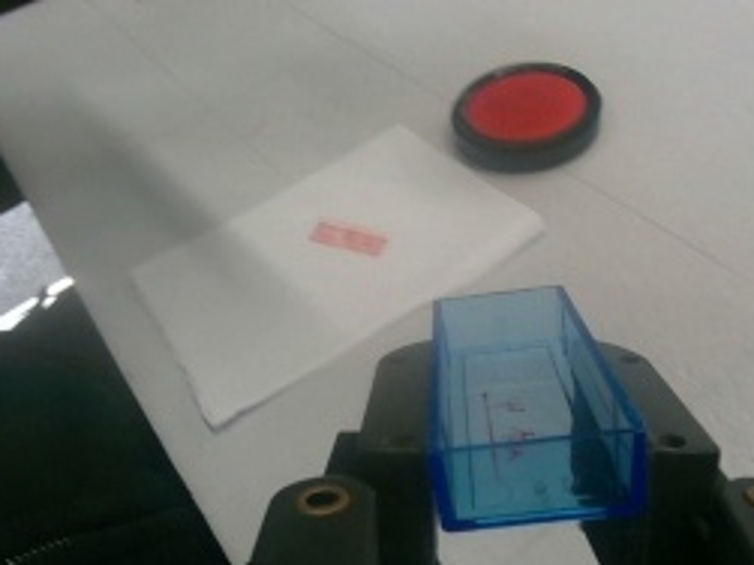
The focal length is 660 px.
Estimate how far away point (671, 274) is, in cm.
24.4
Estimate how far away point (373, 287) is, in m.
0.264
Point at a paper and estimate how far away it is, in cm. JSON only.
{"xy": [392, 226], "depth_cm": 28.4}
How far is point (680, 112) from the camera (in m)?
0.300
